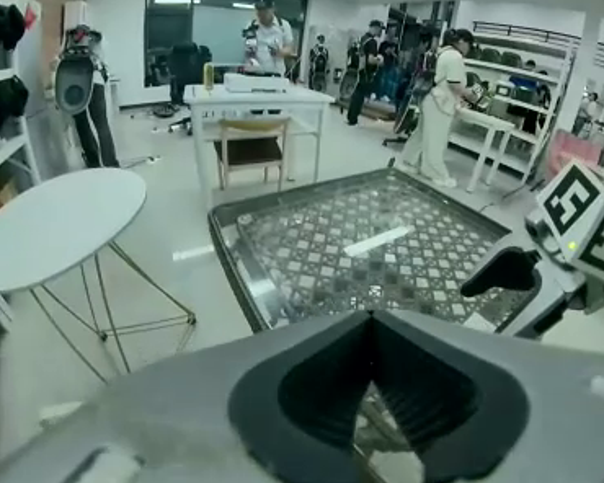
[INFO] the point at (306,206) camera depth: 603 millimetres
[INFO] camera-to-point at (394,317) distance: 100 millimetres
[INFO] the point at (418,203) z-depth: 634 millimetres
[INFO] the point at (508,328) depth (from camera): 181 millimetres
